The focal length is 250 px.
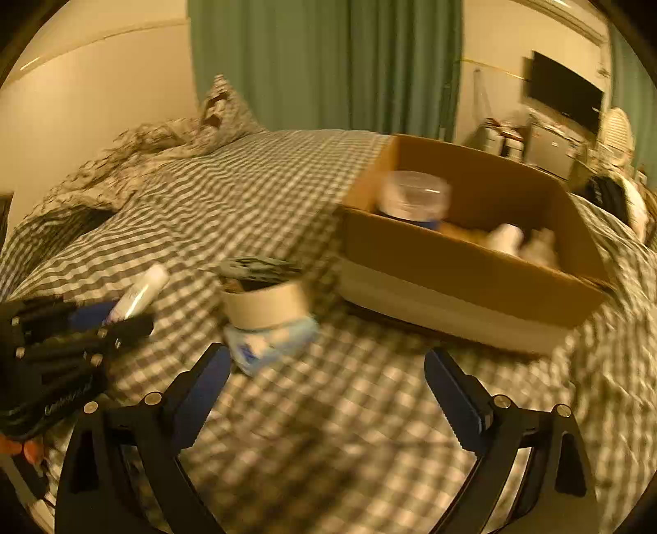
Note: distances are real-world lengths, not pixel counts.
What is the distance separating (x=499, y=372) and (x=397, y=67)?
2258mm

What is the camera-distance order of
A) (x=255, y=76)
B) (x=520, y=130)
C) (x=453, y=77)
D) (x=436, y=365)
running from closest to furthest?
(x=436, y=365), (x=255, y=76), (x=520, y=130), (x=453, y=77)

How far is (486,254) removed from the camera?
12.3cm

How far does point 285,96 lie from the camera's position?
112.5cm

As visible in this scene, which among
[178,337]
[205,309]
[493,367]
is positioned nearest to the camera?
[493,367]

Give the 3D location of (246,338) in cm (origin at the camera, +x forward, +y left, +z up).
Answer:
(19.4, 6.6, -5.1)

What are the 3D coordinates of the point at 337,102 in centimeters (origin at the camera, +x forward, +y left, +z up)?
(167.3, -7.6, 136.7)

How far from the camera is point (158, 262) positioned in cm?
23.5

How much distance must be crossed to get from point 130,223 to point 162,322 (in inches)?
6.56

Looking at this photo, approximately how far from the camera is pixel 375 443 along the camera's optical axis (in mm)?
135

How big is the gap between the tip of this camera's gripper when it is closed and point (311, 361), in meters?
0.078

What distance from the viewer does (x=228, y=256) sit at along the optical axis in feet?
1.003

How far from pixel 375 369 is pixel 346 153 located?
0.439m

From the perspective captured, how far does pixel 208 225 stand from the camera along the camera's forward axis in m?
0.328

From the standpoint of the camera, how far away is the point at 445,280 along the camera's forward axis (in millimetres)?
149

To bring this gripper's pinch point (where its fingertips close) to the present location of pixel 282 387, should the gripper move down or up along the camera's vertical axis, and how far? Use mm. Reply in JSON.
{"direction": "down", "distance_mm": 50}

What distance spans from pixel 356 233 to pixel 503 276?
0.097m

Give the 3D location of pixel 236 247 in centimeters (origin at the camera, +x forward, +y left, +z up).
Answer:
(31.4, 11.9, 3.6)

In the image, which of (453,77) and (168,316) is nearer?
(168,316)

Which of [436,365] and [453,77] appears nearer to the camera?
[436,365]

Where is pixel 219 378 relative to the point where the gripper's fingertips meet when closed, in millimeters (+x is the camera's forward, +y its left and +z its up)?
(-38, 46, -6)

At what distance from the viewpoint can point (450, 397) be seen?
0.078 m

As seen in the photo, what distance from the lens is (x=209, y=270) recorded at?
0.280 meters

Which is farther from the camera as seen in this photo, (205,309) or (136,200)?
(136,200)

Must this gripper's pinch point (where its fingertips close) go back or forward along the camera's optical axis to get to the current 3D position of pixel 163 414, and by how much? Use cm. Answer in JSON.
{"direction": "back", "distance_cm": 7.1}

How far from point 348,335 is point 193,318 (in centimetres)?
15.7

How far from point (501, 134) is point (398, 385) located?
70.31 inches
